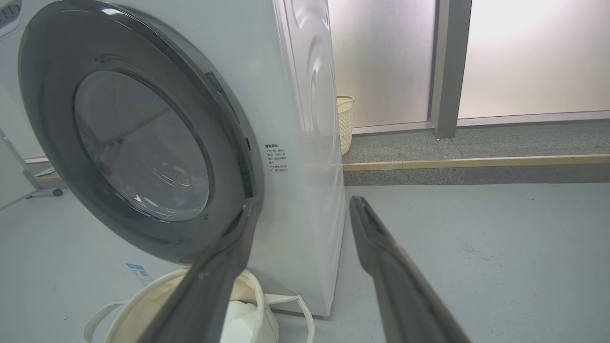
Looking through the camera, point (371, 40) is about 110.4cm away.
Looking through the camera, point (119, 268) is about 90.4cm away.
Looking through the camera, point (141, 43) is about 30.4cm away.
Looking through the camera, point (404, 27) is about 105.0cm away.
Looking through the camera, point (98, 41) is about 32.8cm away.
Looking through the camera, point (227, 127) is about 32.9cm away.
